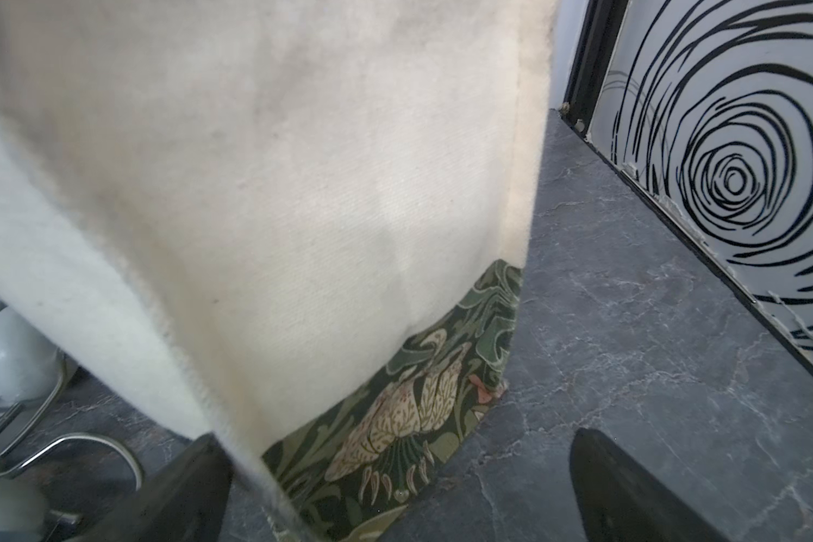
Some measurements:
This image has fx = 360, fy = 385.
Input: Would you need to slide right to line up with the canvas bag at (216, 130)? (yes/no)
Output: No
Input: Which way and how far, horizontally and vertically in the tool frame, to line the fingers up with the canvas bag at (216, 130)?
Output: Left: 3.4 centimeters; up: 7.5 centimeters.
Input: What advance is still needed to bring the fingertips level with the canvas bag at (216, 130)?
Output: Roughly 0.5 centimeters.
